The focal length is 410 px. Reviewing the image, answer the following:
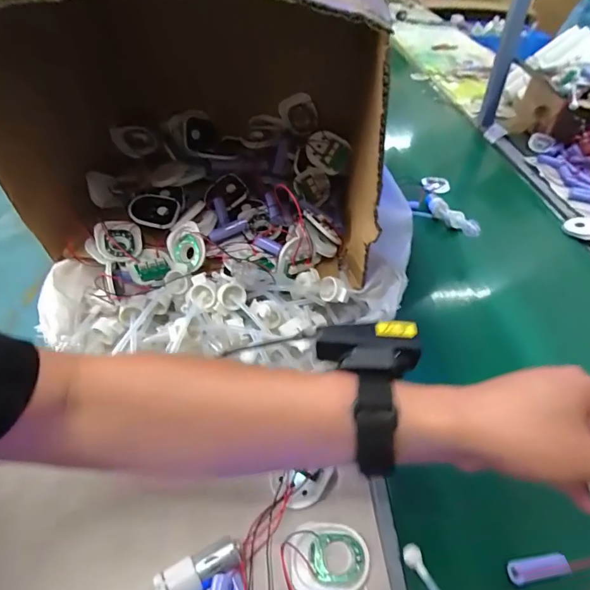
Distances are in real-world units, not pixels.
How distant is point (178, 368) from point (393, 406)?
0.451ft

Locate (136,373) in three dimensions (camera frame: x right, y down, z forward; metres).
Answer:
(-0.101, 0.050, 0.263)

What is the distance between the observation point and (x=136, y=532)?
1.087 feet

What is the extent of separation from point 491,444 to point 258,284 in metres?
0.280

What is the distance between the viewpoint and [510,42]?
945 mm

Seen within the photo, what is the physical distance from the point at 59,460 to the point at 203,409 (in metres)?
0.100

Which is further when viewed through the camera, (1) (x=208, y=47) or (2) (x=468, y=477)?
(1) (x=208, y=47)

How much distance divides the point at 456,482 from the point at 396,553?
83mm

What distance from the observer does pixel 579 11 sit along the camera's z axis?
6.316 ft

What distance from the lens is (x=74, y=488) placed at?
340 millimetres

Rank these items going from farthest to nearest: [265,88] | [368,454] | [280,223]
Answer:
[265,88] → [280,223] → [368,454]

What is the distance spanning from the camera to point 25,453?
10.08 inches

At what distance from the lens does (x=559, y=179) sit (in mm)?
817

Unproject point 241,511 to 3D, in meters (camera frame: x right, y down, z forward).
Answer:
(-0.045, 0.183, 0.340)

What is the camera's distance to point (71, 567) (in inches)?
12.38

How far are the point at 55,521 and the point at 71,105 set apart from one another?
2.040 feet

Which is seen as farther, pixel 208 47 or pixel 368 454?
pixel 208 47

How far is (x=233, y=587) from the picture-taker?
280 mm

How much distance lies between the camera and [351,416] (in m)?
0.234

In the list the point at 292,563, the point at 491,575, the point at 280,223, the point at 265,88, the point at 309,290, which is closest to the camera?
the point at 292,563

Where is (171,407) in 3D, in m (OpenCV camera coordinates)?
(-0.077, 0.071, 0.257)

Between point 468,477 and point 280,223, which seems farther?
point 280,223

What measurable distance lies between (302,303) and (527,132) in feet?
2.938
